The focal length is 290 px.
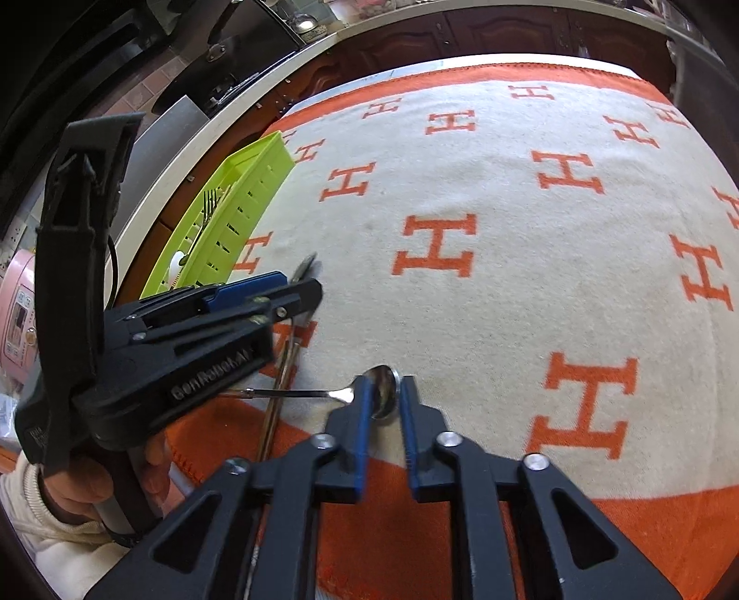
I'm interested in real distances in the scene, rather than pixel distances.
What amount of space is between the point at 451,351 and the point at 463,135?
0.184 m

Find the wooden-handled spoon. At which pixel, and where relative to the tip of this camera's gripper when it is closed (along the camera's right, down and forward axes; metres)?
(307, 265), offset (-0.053, -0.072, 0.062)

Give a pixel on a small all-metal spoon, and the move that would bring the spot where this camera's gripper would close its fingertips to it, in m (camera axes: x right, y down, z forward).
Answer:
(295, 393), offset (-0.048, 0.006, 0.018)

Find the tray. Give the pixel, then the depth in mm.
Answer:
(249,184), 237 mm

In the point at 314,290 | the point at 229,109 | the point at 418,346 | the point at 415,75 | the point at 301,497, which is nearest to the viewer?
the point at 301,497

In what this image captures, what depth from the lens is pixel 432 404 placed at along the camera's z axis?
0.123m

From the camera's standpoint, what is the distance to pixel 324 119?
0.329 metres

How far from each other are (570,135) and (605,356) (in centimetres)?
18.0

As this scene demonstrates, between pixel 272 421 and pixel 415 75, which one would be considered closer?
pixel 272 421

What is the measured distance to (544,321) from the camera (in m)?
0.117

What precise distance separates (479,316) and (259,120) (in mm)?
628

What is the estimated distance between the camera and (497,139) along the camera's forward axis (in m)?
0.179

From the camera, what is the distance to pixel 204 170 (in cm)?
39.3

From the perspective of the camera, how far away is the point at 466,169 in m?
0.176

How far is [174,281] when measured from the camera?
0.230 metres

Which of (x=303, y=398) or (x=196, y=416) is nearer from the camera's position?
(x=303, y=398)

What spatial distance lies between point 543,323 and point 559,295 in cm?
1.8

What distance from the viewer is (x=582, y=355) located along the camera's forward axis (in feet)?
0.337

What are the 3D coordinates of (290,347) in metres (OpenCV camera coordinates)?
(-0.056, 0.019, 0.168)

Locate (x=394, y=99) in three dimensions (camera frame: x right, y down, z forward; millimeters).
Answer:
(15, -272, 278)
